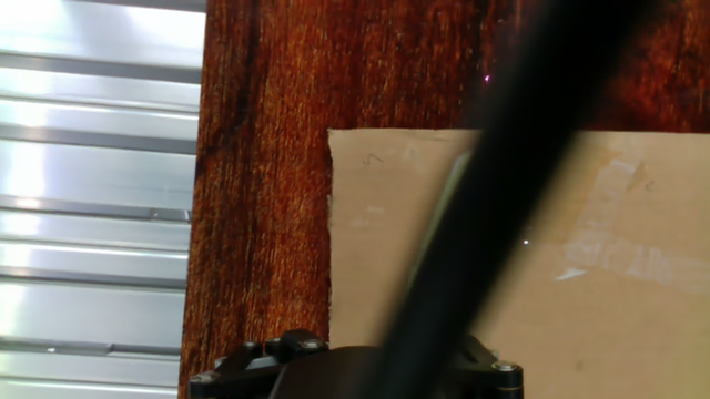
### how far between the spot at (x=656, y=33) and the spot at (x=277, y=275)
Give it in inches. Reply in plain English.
The spot at (x=656, y=33) and the spot at (x=277, y=275) sit about 10.4 in from each other.

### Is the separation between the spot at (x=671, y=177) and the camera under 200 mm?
No

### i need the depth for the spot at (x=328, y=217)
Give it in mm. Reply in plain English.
From the viewpoint of this photo, the spot at (x=328, y=217) is 287 mm away.

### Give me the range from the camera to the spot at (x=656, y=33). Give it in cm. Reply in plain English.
The spot at (x=656, y=33) is at a depth of 29.6 cm.

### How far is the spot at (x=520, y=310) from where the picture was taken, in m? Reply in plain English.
The camera is separated from the spot at (x=520, y=310) by 0.294 m.

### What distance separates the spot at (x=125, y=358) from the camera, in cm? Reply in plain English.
The camera sees the spot at (x=125, y=358) at a depth of 28.7 cm.

